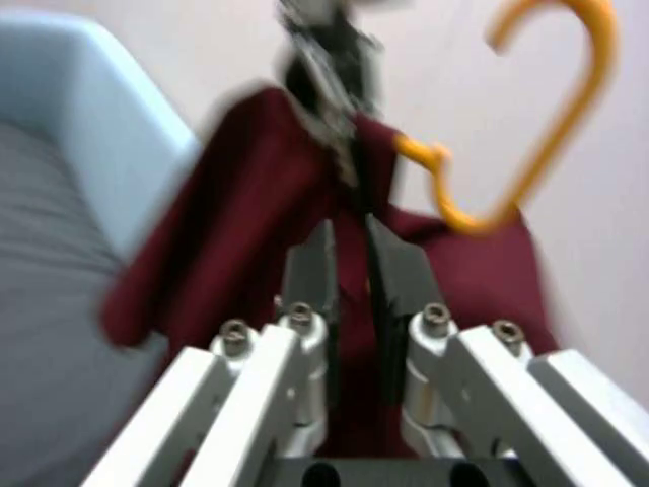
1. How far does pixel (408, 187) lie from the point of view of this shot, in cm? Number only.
65.1
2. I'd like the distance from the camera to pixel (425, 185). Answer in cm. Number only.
63.6
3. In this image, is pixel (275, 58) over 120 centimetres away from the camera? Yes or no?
no
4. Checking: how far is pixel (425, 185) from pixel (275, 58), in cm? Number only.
43.5
